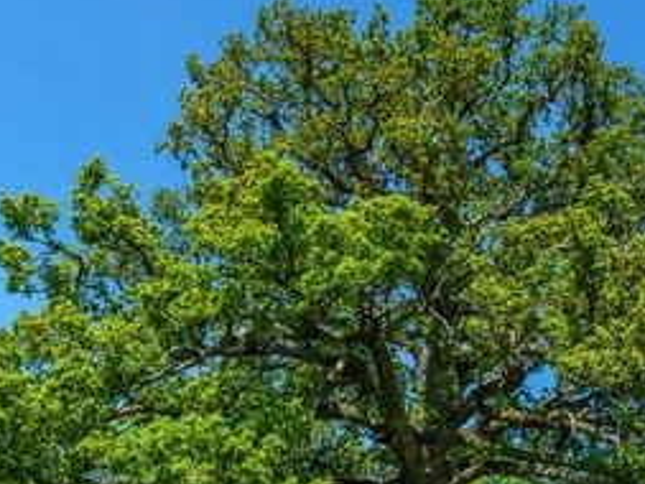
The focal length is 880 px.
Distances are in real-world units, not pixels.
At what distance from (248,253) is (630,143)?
9320mm

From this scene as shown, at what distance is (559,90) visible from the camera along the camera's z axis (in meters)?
19.2

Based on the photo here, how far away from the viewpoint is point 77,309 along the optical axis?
15.2m

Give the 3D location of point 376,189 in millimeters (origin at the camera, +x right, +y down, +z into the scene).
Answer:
(1195, -1122, 19407)

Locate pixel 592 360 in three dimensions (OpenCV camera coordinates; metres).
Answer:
(4.01, 1.75, 12.67)

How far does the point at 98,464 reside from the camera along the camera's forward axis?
1302 centimetres

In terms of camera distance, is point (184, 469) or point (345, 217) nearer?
point (184, 469)

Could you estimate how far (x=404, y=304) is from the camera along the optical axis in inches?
636

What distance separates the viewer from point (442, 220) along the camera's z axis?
60.7 feet

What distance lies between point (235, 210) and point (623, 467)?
293 inches

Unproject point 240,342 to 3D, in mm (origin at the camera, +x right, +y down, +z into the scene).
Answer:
(-1331, 1698, 15086)

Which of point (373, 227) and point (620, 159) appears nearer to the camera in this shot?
point (373, 227)

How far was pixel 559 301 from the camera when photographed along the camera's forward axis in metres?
14.2

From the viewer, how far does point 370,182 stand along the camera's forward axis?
19471 mm

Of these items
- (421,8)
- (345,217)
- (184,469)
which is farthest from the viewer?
(421,8)

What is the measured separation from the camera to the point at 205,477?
1186 cm

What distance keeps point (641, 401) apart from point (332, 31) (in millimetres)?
10538

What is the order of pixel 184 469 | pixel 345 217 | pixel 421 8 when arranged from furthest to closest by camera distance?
pixel 421 8, pixel 345 217, pixel 184 469

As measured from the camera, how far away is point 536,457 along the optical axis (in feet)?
52.2

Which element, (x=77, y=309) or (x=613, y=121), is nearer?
(x=77, y=309)

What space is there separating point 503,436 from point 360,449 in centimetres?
323

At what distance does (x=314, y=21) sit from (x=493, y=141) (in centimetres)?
461

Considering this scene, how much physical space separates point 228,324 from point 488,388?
5.51 m
